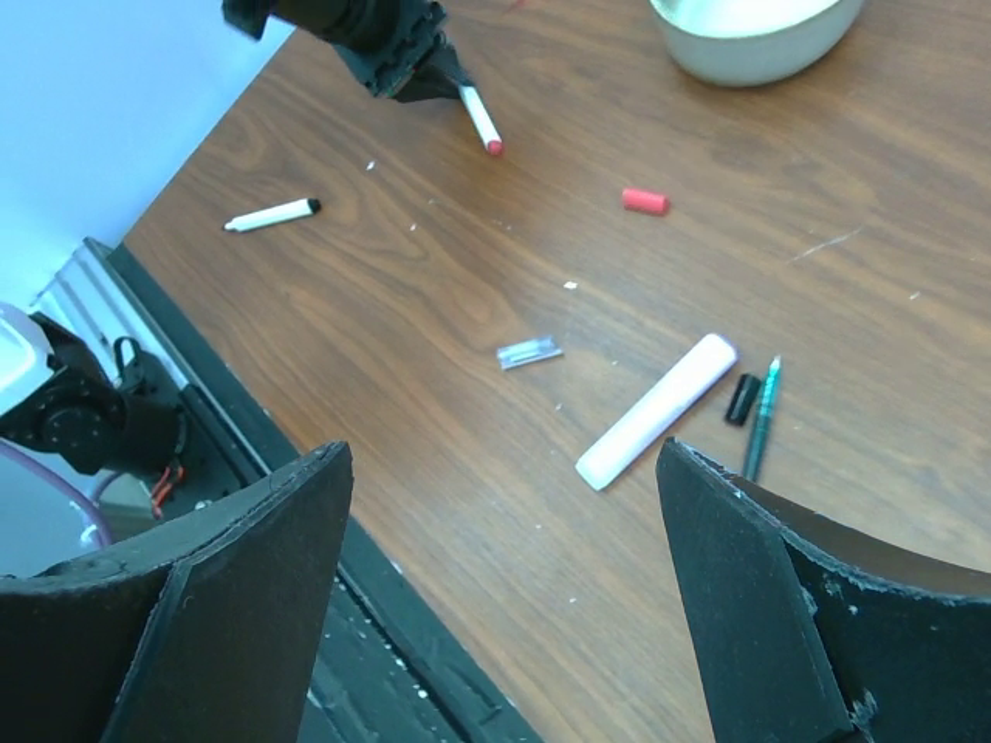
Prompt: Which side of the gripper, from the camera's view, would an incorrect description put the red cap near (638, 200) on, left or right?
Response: left

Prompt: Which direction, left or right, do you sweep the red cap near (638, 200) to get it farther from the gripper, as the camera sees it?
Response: right

